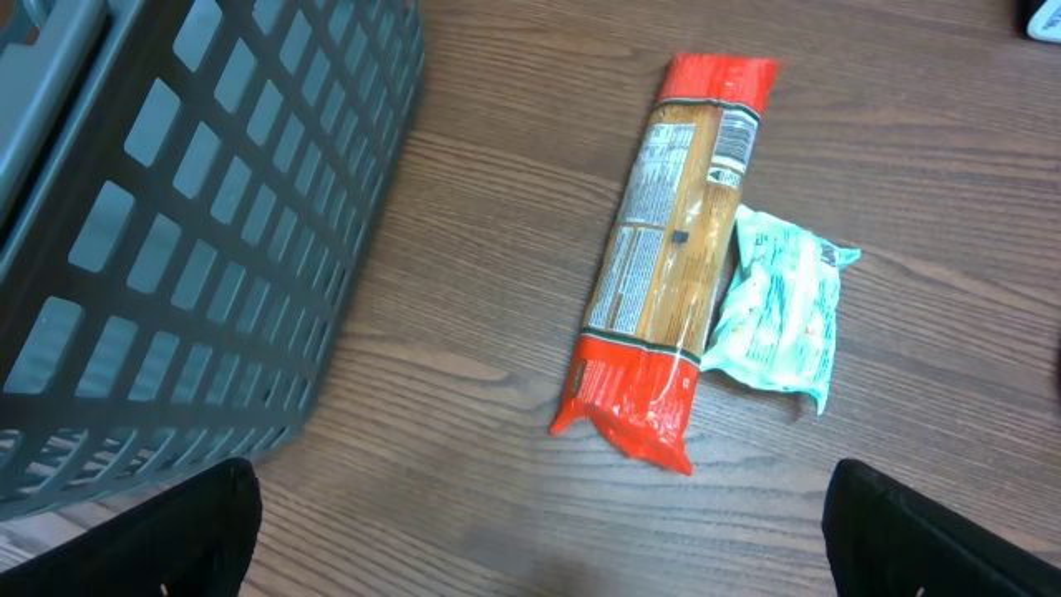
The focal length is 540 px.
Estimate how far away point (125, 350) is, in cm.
17.5
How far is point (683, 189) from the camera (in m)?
0.356
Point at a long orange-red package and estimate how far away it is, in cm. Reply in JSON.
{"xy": [635, 364], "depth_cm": 32.9}
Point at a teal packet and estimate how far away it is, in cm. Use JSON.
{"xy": [771, 347], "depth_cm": 33.4}
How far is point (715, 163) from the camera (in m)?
0.355
